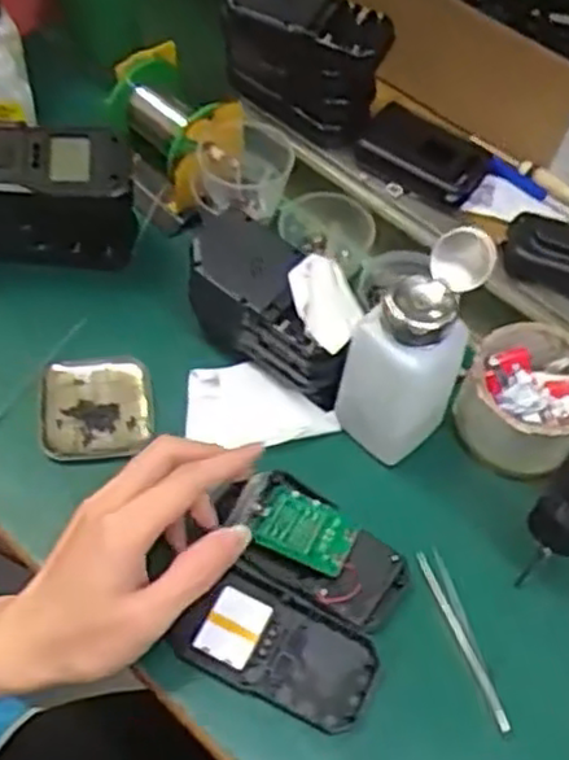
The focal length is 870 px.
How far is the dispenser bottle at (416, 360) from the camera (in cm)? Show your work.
Edges: (461, 226), (382, 464)
True size ≈ 14.7 cm
Apparent size = sqrt((461 - 382)^2 + (464 - 226)^2) = 251 px
Depth = focal length * true size / apparent size = 870 * 14.7 / 251 = 51.0 cm
